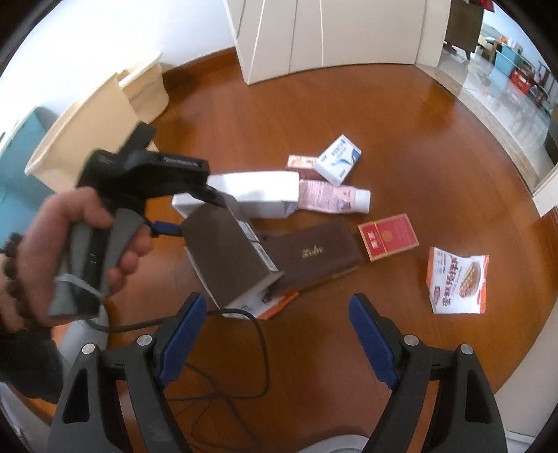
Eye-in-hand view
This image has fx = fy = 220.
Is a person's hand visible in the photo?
Yes, on the left side.
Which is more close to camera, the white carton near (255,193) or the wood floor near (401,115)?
The white carton
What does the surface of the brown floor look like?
It is a glossy reddish brown with a wood-like look and some reflections of light.
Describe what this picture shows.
A hand holds a black device over a group of small boxes and packets on a shiny brown floor, with two black gripper fingers at the bottom of the view.
